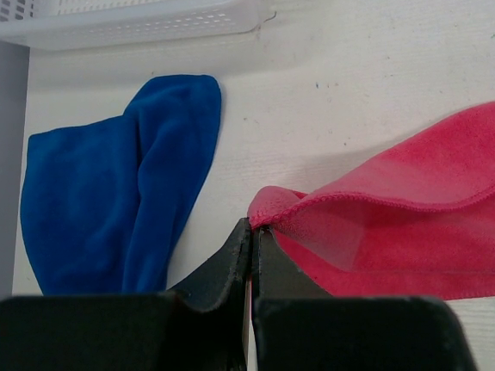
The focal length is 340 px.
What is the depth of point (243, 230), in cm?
12.5
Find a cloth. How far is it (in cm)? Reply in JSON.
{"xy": [438, 216], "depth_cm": 27.1}
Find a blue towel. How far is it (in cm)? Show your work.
Location: (111, 188)
Edges: (23, 185), (201, 185)
Size in the image = 201 − 23 = 178 px
Actual size ≈ 16.5 cm
Distance = focal length × actual size ÷ size in the image = 340 × 16.5 ÷ 178 = 31.5 cm
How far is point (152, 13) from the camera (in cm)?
25.4
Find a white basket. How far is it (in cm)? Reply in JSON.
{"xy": [54, 3], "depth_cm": 41.4}
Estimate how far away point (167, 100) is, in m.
0.334
